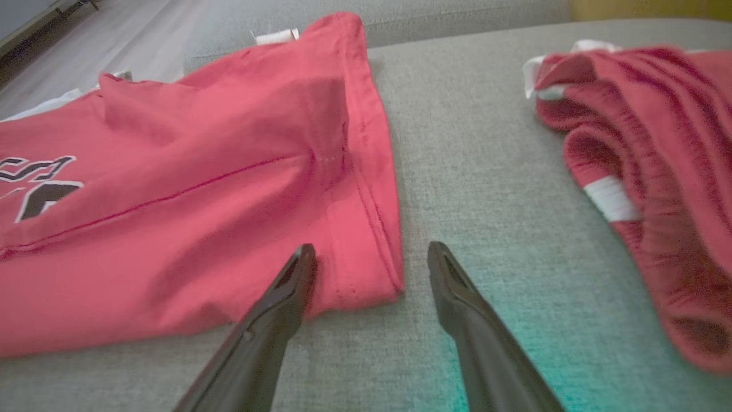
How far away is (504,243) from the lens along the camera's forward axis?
10.8 cm

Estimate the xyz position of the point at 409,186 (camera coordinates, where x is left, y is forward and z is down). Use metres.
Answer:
(-0.020, 0.128, -0.019)

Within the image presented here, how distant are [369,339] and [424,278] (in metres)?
0.029

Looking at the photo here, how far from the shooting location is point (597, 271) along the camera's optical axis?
0.322ft

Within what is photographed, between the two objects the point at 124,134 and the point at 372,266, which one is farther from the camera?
the point at 124,134

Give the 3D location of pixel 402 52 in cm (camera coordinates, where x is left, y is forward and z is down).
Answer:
(-2.9, 22.3, -14.1)

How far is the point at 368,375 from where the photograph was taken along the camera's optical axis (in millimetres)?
89

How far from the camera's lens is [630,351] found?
8.4cm

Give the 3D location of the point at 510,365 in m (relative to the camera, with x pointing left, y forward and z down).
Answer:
(-0.032, 0.061, 0.030)

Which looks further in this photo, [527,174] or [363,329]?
[527,174]

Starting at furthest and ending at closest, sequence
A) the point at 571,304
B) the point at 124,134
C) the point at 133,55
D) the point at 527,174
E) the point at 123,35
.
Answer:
the point at 123,35 > the point at 133,55 > the point at 124,134 > the point at 527,174 > the point at 571,304

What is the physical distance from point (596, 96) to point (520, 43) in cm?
14.7

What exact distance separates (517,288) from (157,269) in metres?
0.134

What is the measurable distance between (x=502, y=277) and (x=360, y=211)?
5.8cm

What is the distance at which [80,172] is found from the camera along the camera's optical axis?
0.165 m

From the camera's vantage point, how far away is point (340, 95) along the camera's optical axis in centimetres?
11.6

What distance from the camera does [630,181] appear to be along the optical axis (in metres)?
0.090

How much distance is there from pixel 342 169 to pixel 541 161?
0.299 ft

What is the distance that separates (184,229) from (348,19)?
17.7 cm

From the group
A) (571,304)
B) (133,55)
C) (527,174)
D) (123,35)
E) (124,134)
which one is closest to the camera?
(571,304)

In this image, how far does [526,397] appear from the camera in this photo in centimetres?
5.6

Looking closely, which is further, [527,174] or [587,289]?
[527,174]

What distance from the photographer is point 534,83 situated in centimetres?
13.7
